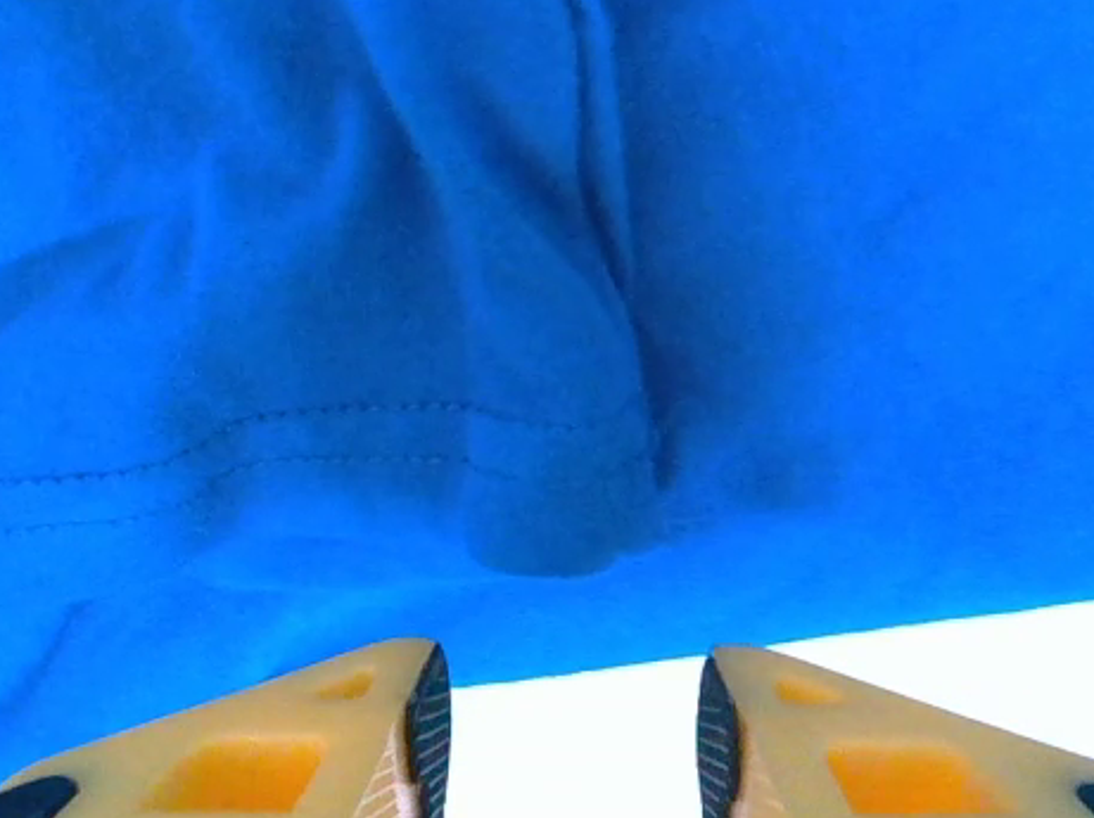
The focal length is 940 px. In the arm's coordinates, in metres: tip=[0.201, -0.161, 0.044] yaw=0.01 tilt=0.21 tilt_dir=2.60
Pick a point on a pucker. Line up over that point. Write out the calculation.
Pucker: at (618, 316)
Where the gripper would land: (604, 570)
Offset right in the picture ≈ 0.000 m
Offset up in the picture ≈ 0.032 m
Picture right, in the arm's axes = (cos(yaw), sin(yaw)) = (cos(0.01), sin(0.01)) = (1.000, 0.010)
Picture up, in the arm's axes = (-sin(yaw), cos(yaw)) = (-0.010, 1.000)
Move = offset right × picture right + offset up × picture up = 0.000 × (1.000, 0.010) + 0.032 × (-0.010, 1.000) = (0.000, 0.032) m
Goal = tip + move = (0.201, -0.161) + (0.000, 0.032) = (0.201, -0.129) m
Distance to move = √(0.000² + 0.032²) = 0.032 m
Already lined up (within 0.02 m)? 0.032 ≥ 0.02, so no
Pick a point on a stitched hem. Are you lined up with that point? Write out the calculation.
Stitched hem: at (179, 458)
Where the gripper would land: (604, 570)
Offset right in the picture ≈ -0.051 m
Offset up in the picture ≈ 0.014 m
Picture right, in the arm's axes = (cos(yaw), sin(yaw)) = (cos(0.01), sin(0.01)) = (1.000, 0.010)
Picture up, in the arm's axes = (-sin(yaw), cos(yaw)) = (-0.010, 1.000)
Move = offset right × picture right + offset up × picture up = -0.051 × (1.000, 0.010) + 0.014 × (-0.010, 1.000) = (-0.051, 0.013) m
Goal = tip + move = (0.201, -0.161) + (-0.051, 0.013) = (0.150, -0.148) m
Distance to move = √((-0.051)² + 0.013²) = 0.053 m
Lined up (within 0.02 m)? 0.053 ≥ 0.02, so no
